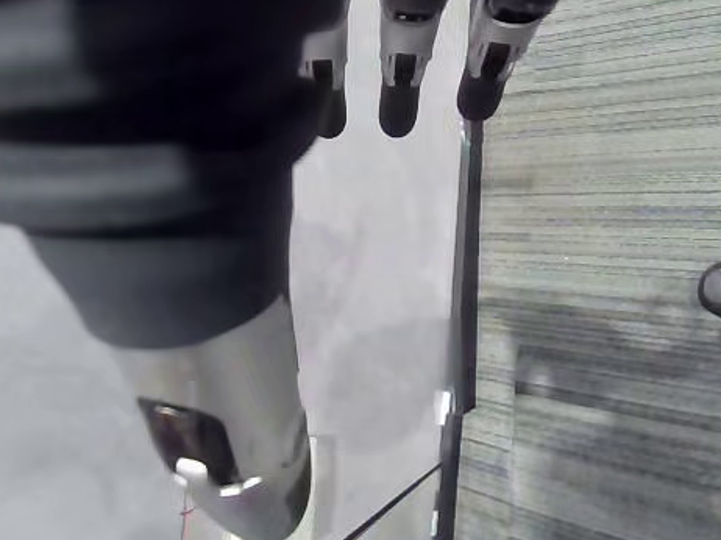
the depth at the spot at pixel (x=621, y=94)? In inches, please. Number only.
23.4
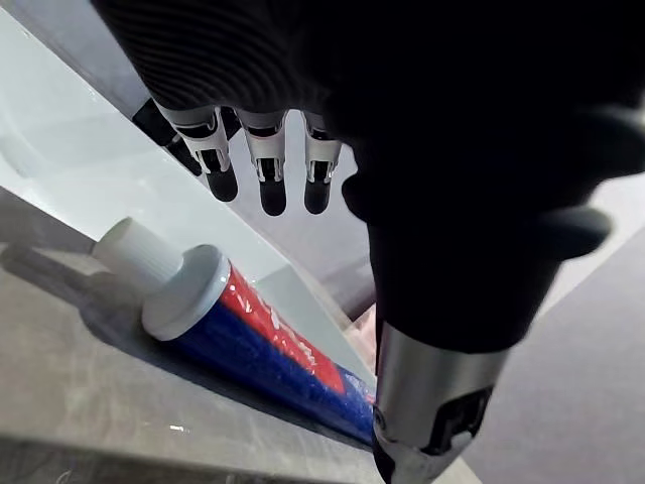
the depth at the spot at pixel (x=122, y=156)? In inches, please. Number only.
12.1
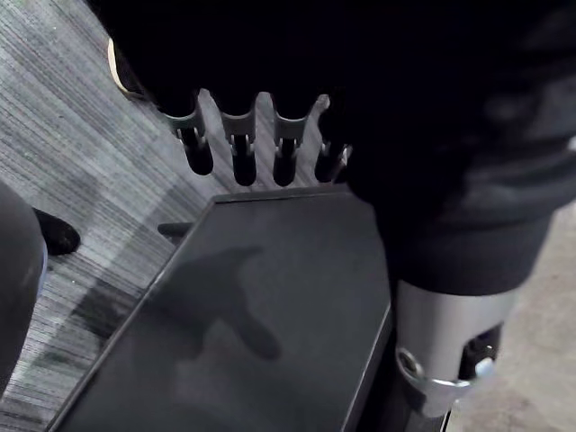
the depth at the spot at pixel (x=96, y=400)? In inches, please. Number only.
11.5
